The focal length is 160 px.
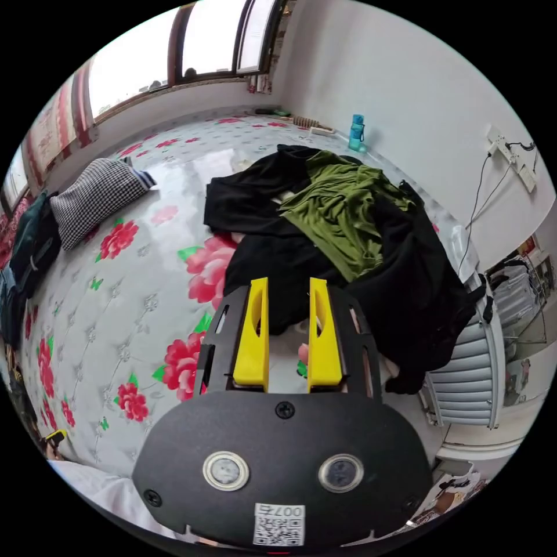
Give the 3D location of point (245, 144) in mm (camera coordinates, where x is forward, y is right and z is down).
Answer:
(611, -158, -670)

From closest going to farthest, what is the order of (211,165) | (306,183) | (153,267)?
1. (153,267)
2. (306,183)
3. (211,165)

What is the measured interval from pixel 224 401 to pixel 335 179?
1.391ft

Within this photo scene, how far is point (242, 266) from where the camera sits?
0.277 meters

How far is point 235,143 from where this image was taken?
61.7cm

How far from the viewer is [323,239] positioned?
0.272m

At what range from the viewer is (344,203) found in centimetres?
27.5

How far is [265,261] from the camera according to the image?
276 mm

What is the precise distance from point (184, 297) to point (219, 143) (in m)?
0.813

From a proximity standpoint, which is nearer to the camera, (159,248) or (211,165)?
(159,248)

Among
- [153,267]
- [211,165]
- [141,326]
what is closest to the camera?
[141,326]

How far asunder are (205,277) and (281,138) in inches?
35.59

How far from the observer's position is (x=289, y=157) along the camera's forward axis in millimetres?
371

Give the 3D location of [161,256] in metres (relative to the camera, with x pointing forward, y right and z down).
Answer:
(0.313, -0.269, -0.061)

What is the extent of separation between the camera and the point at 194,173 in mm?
466

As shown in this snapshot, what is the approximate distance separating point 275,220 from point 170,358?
0.335 metres

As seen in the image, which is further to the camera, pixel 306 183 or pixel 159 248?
pixel 306 183

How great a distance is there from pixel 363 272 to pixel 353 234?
8.0cm

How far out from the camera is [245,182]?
15.73 inches

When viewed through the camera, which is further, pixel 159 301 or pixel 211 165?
pixel 211 165

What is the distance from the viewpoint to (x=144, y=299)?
267 millimetres

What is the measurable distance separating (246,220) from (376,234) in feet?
0.854

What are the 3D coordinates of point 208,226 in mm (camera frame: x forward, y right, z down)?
(365, -173, -139)
